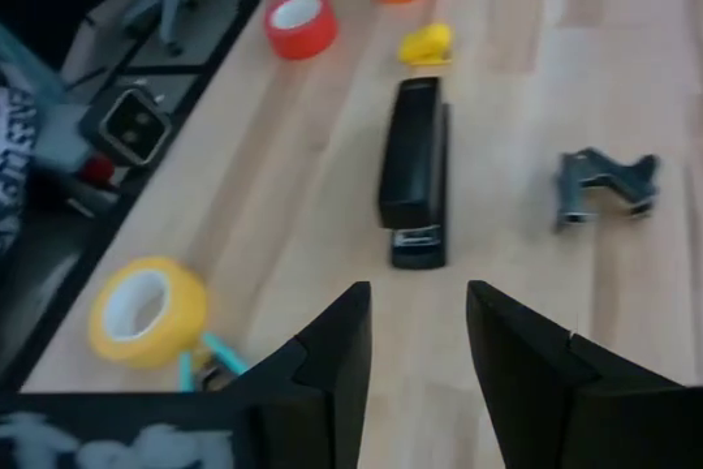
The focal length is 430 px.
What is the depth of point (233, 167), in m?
0.316
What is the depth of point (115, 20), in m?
2.294
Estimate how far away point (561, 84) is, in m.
0.281
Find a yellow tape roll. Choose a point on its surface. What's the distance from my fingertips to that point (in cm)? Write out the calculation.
Where the fingertips would meet: pixel (429, 305), depth ~ 10.9 cm
Yellow tape roll: pixel (154, 280), depth ~ 26.3 cm
Ahead = object depth - fingertip depth = 26.3 - 10.9 = 15.4 cm
Right of the fingertips ~ -15.6 cm
Down from the fingertips ~ 1.1 cm
Distance = sqrt(ahead**2 + right**2 + down**2) = sqrt(15.4**2 + (-15.6)**2 + 1.1**2) = 21.9 cm
